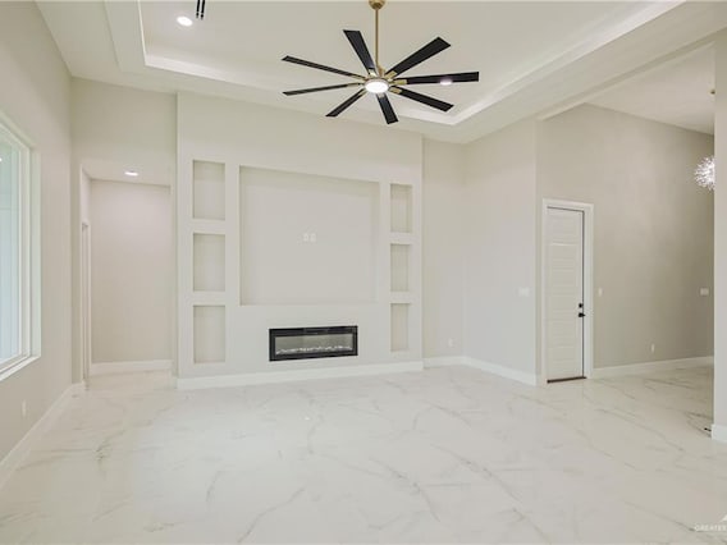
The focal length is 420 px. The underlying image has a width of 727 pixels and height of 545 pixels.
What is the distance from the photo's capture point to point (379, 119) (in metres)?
5.94

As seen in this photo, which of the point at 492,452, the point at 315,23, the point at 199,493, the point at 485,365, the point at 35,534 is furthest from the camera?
the point at 485,365

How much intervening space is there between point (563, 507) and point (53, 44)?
5.75m

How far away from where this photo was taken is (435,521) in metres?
2.39

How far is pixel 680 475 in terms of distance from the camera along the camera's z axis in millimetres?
3001

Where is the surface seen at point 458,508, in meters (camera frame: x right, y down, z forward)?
(0.57, 1.41, 2.52)

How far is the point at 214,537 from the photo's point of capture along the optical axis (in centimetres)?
221

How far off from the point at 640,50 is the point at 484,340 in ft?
13.3

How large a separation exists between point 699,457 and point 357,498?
2.74m

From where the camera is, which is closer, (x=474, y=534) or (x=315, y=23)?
(x=474, y=534)

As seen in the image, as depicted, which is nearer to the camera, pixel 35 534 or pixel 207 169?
pixel 35 534

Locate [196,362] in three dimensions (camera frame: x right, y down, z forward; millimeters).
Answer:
(-2107, 1137, 5263)

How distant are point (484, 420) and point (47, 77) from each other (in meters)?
5.29

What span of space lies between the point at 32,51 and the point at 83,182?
2019 mm

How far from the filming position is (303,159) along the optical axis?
226 inches

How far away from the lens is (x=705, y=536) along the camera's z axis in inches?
90.2

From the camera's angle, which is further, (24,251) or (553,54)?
(553,54)

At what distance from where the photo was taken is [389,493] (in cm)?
269

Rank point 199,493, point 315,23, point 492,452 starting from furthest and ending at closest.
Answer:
1. point 315,23
2. point 492,452
3. point 199,493

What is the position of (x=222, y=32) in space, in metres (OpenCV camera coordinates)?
(-1.41, -2.39, 4.16)

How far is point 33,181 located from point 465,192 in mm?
5658

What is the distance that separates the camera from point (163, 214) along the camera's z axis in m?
6.25

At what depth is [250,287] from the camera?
5.61 m
